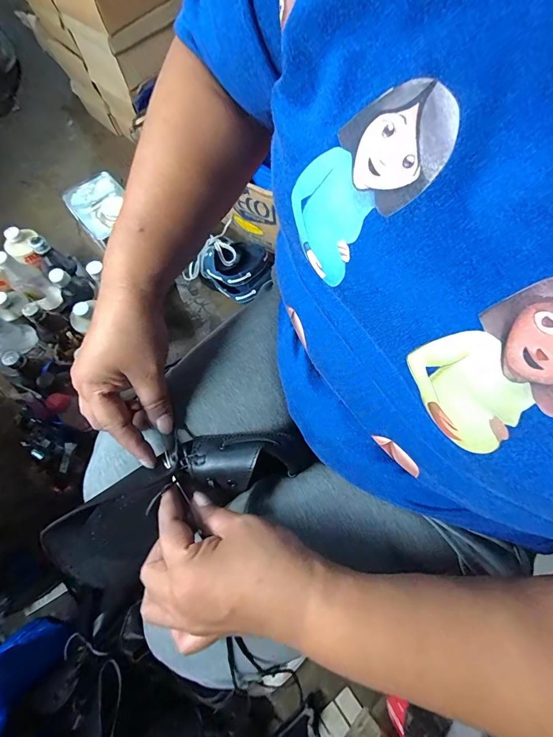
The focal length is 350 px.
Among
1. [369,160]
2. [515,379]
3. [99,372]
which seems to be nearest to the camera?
[515,379]

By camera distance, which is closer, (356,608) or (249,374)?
(356,608)

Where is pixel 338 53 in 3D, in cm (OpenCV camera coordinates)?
(2.6, -12.9, 14.4)

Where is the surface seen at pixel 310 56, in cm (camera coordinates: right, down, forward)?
(1.4, -13.2, 14.8)

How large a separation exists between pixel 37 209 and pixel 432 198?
1209 mm

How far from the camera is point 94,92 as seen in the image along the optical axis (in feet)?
3.169

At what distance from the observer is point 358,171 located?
5.69 inches

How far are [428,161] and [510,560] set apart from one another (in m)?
0.295

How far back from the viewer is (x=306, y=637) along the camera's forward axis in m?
0.197

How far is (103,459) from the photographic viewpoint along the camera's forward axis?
309mm

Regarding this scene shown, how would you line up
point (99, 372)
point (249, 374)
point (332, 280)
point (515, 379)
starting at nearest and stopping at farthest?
point (515, 379)
point (332, 280)
point (99, 372)
point (249, 374)

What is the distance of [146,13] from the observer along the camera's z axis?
77.8 cm

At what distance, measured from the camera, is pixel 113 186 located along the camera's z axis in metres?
0.711

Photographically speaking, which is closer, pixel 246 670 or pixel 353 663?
pixel 353 663

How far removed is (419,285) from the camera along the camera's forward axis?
139 millimetres

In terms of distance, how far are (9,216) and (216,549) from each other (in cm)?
118.1

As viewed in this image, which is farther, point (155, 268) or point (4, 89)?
point (4, 89)

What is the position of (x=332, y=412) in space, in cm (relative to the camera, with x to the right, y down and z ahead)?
(4.3, 3.3, 26.4)

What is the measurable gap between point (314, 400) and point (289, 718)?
603 mm

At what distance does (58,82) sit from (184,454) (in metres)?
1.579

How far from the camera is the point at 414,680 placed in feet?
0.578

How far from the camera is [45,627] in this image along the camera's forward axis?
61.7 centimetres

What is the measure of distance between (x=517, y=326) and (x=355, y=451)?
162mm
